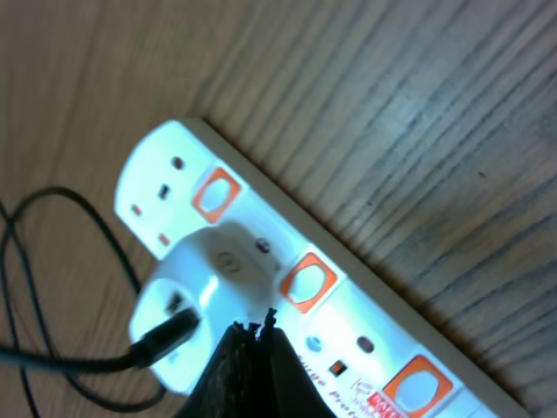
Query: The spot at pixel column 67, row 102 and the spot at pixel column 431, row 294: which one is nearer to the camera?
Result: The spot at pixel column 431, row 294.
Query: Estimate the distance between the camera and the spot at pixel column 313, row 328.
Result: Around 0.149 metres.
Query: How far is the spot at pixel column 439, row 122 from where the picture was taken?
Result: Around 0.132 metres.
Query: Distance between the spot at pixel column 359, row 294 and the spot at pixel column 431, row 294 please
Result: Around 0.029 metres.
Query: The spot at pixel column 442, row 285 is how far from the camera?
Result: Around 0.145 metres.
Query: Where along the depth axis is the spot at pixel column 218, row 225, counting from the camera?
Result: Around 0.162 metres.
Query: How far does the spot at pixel column 359, row 294 lie from the point of view of this shot?
Result: Around 0.144 metres.
